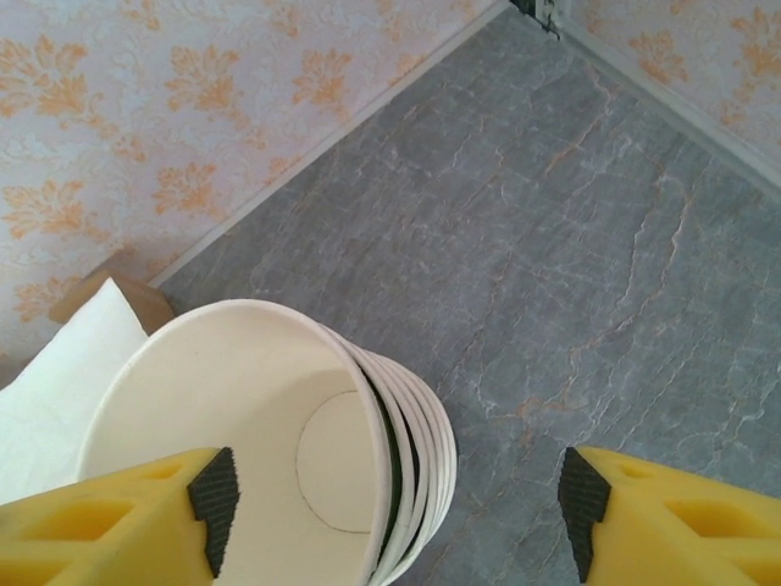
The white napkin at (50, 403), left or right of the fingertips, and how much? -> I'd say 25.5 cm to the left.
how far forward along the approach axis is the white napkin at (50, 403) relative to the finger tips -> 20.8 cm or so.
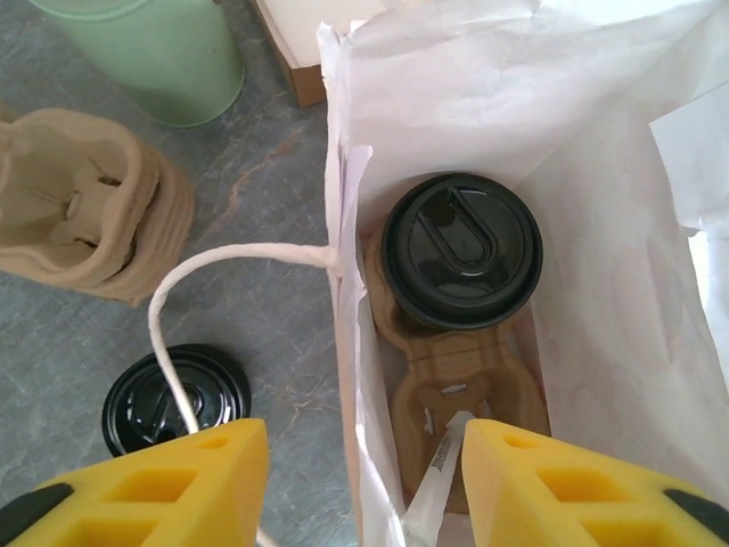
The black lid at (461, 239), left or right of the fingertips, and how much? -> I'd say 5.1 cm to the right.
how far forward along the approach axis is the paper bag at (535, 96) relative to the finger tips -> 11.6 cm or so.
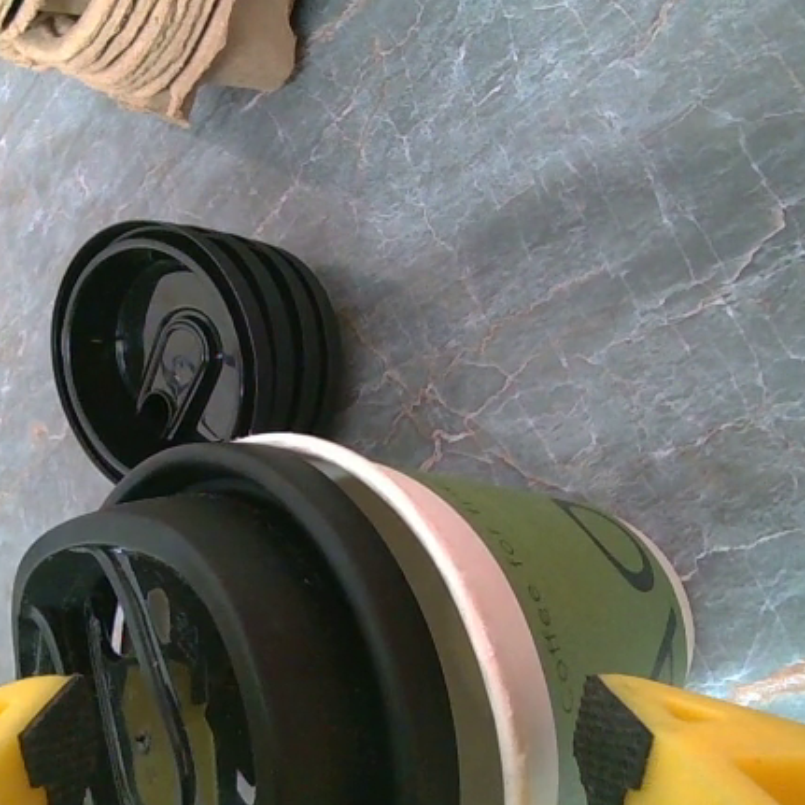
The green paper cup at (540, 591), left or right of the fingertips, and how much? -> I'd say 3.1 cm to the right.
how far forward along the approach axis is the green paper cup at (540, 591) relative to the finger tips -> 2.0 cm or so.
